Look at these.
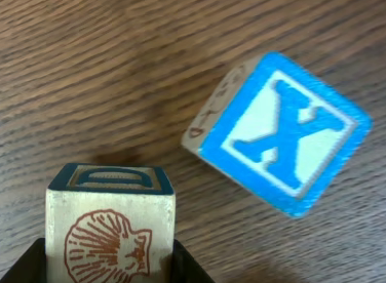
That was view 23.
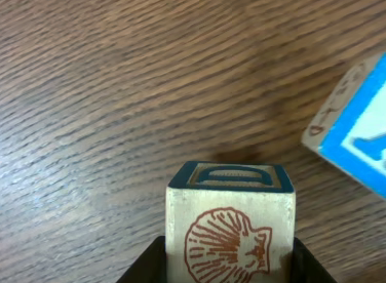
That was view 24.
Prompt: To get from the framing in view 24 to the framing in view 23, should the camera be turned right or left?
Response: Right

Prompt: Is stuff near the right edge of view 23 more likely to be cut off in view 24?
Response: Yes

